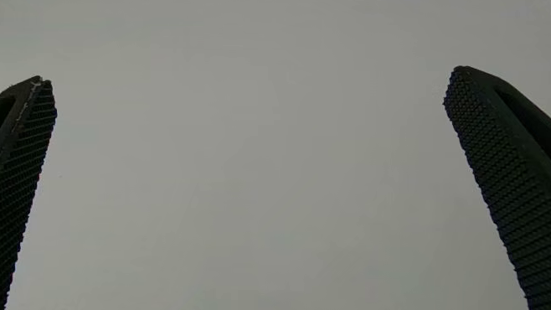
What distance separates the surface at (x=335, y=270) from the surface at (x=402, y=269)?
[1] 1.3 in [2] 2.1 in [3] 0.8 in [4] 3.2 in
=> 1
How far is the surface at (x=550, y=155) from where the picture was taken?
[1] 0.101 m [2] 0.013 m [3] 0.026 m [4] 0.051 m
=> 1
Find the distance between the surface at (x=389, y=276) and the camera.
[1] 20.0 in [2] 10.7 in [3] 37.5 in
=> 2
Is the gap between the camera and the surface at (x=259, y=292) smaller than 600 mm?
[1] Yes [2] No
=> 1
